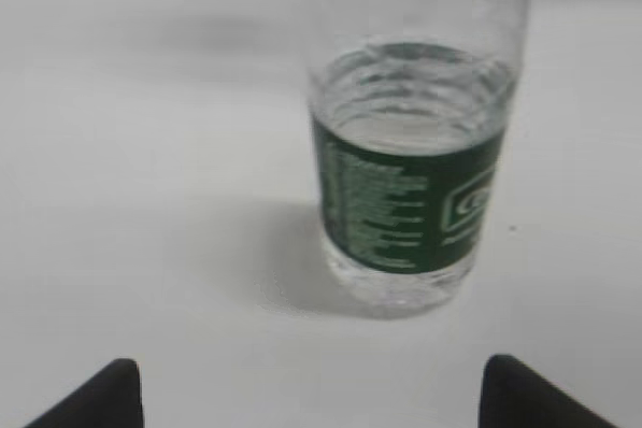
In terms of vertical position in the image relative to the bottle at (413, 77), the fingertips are further down.
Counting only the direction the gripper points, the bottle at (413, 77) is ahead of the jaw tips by 1.6 in.
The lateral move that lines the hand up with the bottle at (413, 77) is 1.0 in to the right.
